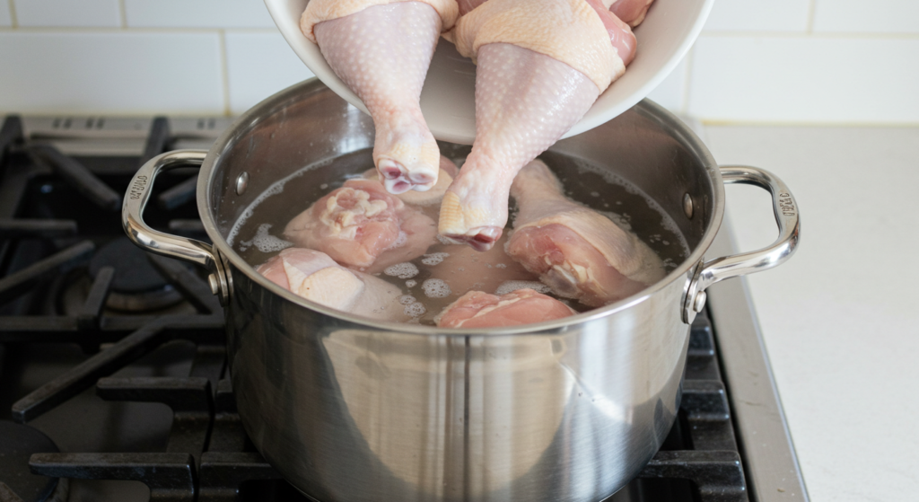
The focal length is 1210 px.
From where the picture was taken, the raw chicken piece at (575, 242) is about 64.9 cm away.
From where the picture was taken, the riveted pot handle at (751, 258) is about 55.6 cm away.
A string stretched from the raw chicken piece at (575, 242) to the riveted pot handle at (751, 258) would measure 11.8 cm.
